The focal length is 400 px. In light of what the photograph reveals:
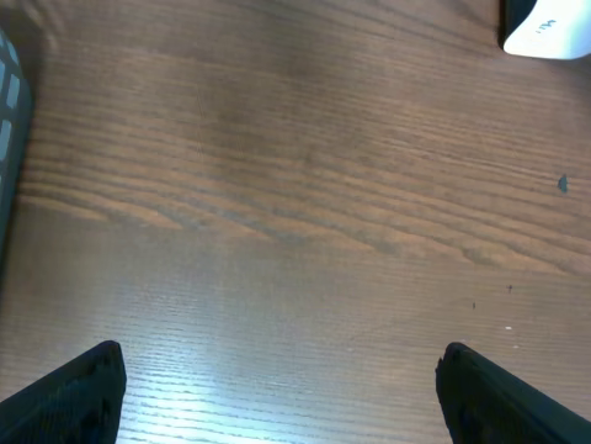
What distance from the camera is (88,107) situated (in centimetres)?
31.4

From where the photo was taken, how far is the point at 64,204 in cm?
30.6

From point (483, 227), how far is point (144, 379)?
0.313m

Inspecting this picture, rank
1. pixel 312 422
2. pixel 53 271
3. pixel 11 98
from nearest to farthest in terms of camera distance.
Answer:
pixel 11 98
pixel 53 271
pixel 312 422

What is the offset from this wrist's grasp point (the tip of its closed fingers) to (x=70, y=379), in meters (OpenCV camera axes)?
(-0.037, -0.004, -0.022)

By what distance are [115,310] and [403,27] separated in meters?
0.346

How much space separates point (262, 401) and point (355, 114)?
0.252m

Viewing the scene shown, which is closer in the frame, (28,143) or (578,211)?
(28,143)

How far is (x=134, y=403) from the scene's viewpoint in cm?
30.4

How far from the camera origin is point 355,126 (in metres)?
0.350

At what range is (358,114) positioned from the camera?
35.1 cm

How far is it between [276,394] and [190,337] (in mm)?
83

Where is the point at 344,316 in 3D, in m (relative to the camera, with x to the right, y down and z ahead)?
(0.040, 0.079, 0.336)

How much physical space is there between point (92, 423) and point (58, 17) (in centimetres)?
34.7

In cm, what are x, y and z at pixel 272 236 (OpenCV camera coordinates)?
(-1.9, 1.2, 33.1)

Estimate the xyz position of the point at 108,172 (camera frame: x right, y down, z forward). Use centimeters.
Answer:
(-14.9, -4.0, 31.3)

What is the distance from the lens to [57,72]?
0.312m

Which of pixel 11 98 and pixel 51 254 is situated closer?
pixel 11 98

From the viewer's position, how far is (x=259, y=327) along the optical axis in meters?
0.324

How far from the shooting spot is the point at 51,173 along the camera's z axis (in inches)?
12.03

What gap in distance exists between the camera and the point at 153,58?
32.5 cm

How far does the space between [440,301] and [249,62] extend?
0.262 meters

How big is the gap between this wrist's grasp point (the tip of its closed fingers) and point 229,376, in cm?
24.4

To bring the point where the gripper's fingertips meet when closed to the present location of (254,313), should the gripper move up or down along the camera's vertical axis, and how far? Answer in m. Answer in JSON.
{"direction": "down", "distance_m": 0.041}

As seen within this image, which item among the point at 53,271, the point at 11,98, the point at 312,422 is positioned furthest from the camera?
the point at 312,422

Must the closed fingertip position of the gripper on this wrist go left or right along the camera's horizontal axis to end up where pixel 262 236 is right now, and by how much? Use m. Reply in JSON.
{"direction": "left", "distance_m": 0.022}
